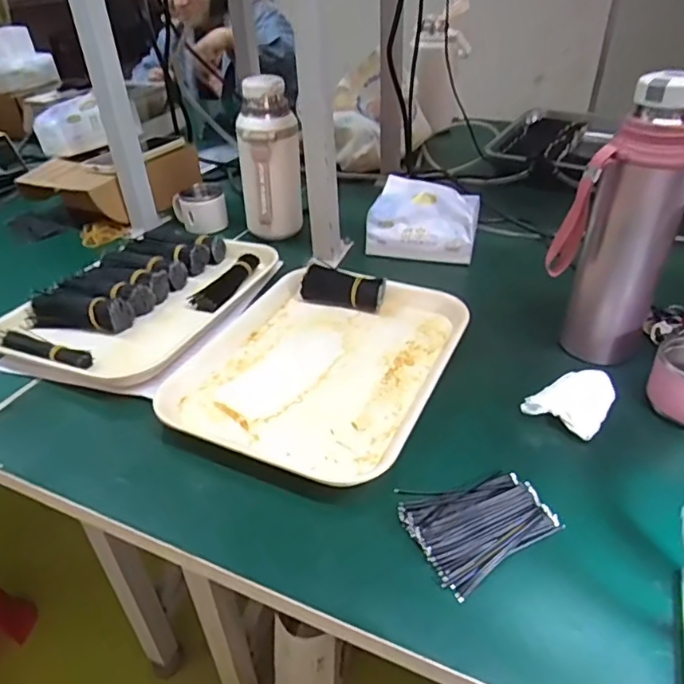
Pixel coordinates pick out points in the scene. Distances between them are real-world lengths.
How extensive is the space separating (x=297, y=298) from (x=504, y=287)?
258mm

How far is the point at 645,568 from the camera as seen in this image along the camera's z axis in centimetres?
37.9

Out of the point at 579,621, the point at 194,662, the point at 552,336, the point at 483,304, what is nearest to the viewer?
the point at 579,621

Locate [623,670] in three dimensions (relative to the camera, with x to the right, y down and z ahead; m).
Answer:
(0.165, 0.194, 0.325)

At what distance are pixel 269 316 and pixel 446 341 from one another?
0.205 meters

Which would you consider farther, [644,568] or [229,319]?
[229,319]

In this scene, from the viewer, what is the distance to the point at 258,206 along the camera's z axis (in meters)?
0.762

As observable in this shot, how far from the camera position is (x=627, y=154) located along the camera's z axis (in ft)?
1.469

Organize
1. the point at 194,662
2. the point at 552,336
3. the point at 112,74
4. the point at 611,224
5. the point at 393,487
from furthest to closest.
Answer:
the point at 194,662 > the point at 112,74 > the point at 552,336 > the point at 611,224 > the point at 393,487

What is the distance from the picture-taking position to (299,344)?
0.594 metres

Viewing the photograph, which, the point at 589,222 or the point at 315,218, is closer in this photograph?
the point at 589,222

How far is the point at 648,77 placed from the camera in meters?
0.432

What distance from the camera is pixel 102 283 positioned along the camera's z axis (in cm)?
64.2

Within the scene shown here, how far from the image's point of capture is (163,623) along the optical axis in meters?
1.028

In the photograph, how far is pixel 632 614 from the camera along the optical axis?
352mm

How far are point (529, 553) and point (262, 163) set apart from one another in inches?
22.15

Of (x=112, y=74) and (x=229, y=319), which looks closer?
(x=229, y=319)

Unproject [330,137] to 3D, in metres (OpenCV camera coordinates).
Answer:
(-0.014, -0.244, 0.658)

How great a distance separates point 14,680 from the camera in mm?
1009

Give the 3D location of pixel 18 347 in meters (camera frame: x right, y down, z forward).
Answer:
(-0.335, 0.006, 0.572)

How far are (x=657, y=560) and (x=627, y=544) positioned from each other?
0.020 meters

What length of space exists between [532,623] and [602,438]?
187mm

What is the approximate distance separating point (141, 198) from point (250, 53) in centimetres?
36.2
